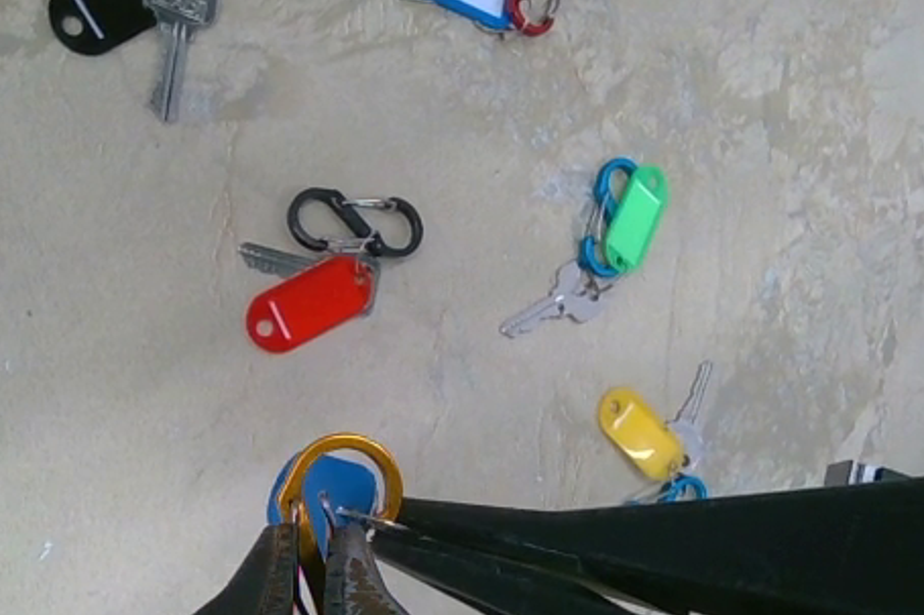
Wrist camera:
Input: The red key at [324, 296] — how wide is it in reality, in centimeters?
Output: 2.1cm
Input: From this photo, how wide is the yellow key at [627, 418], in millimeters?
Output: 23mm
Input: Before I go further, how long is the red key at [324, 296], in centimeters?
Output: 5.0cm
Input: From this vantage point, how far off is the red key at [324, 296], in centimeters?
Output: 28.0cm
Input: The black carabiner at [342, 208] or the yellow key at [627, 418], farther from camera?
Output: the yellow key
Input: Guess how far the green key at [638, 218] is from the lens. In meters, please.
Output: 0.331m
